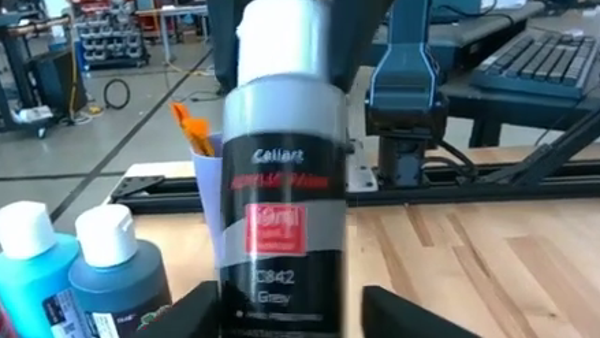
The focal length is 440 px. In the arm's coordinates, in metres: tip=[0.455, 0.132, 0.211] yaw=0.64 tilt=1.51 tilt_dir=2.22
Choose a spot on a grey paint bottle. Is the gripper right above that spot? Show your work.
Grey paint bottle: at (284, 110)
Spot straight below the gripper: (292, 301)
Offset right in the image ≈ 0.003 m
Offset up in the image ≈ 0.016 m
Image right, in the arm's axes = (cos(yaw), sin(yaw)) = (cos(0.64), sin(0.64)) = (0.802, 0.597)
Image up, in the arm's axes = (-sin(yaw), cos(yaw)) = (-0.597, 0.802)
Move = offset right × image right + offset up × image up = 0.003 × (0.802, 0.597) + 0.016 × (-0.597, 0.802) = (-0.007, 0.015) m
Target = tip + move = (0.455, 0.132) + (-0.007, 0.015) = (0.448, 0.147) m
Length of the move = √((-0.007)² + 0.015²) = 0.017 m
Lined up (within 0.02 m)? 0.017 < 0.02, so yes
